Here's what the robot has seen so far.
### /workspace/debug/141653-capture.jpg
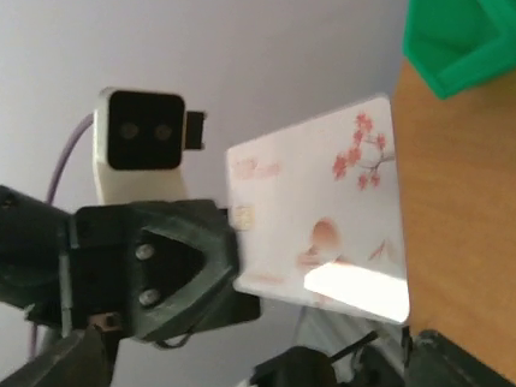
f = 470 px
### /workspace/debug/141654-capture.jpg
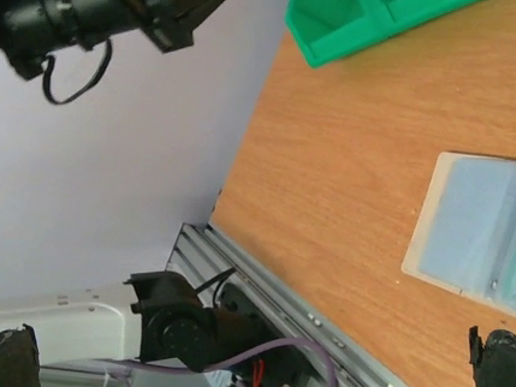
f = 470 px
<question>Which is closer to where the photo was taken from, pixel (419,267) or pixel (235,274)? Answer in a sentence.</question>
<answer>Pixel (419,267) is closer.</answer>
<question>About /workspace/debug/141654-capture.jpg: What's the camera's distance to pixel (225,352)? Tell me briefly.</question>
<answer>481 millimeters.</answer>
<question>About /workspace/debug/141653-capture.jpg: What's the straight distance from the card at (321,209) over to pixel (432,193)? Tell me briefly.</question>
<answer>Around 420 millimeters, point to point.</answer>
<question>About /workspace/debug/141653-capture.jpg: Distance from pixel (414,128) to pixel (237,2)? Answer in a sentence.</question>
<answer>I'd say 299 millimeters.</answer>
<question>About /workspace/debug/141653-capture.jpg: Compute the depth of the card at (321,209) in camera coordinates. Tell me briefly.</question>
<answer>132 millimeters.</answer>
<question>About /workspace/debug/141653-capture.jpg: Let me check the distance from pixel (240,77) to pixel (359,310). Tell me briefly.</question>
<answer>~591 millimeters</answer>
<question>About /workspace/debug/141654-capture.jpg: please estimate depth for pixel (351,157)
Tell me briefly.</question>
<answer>Estimated at 495 millimeters.</answer>
